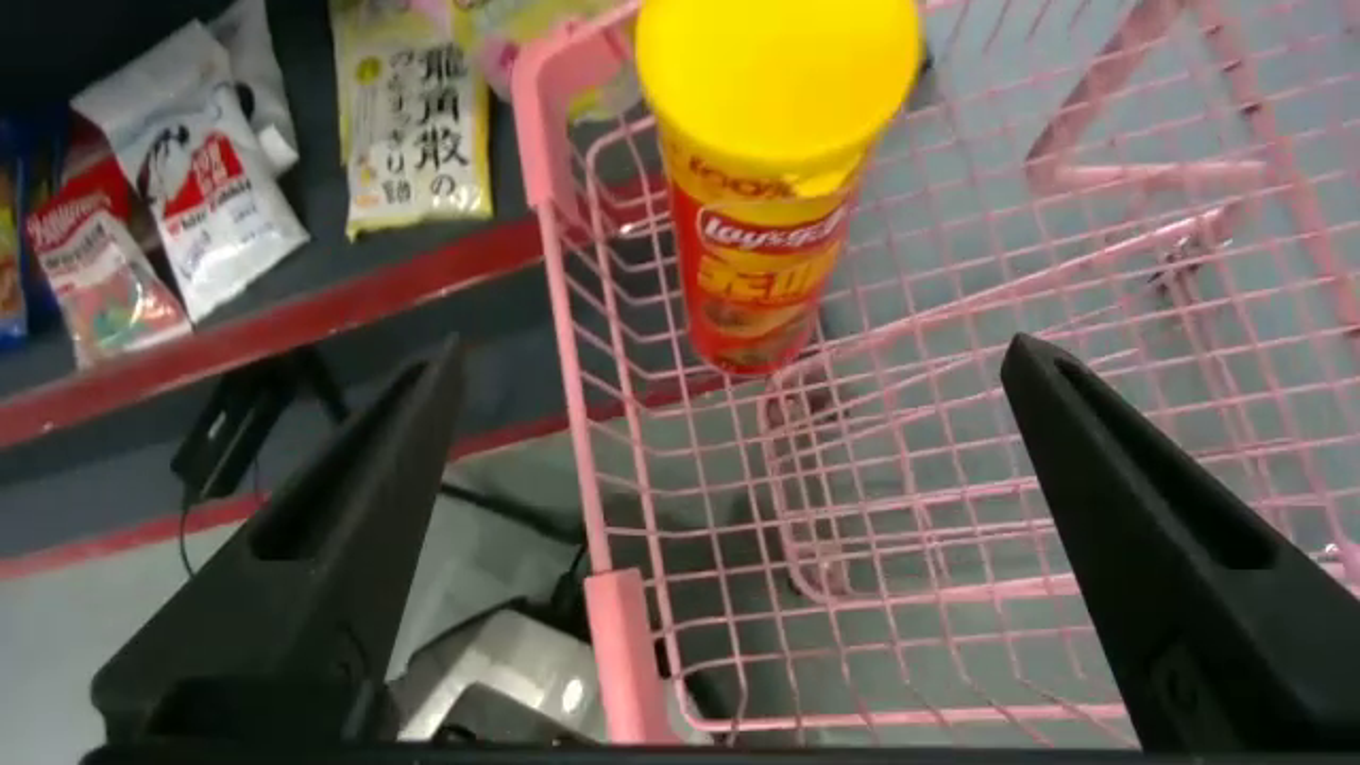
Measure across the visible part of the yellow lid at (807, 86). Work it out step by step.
Real size ≈ 6.3 cm
Edges: (644, 86), (910, 86)
Size in the image = 910 - 644 = 266 px
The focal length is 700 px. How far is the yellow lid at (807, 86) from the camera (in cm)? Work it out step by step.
Depth = focal length · real size / size in the image = 700 · 6.3 / 266 = 16.6 cm
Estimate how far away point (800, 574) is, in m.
0.837
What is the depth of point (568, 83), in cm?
31.6
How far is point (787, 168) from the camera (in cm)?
16.9
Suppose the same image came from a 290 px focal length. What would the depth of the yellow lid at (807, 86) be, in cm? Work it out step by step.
Depth = focal length · real size / size in the image = 290 · 6.3 / 266 = 6.9 cm
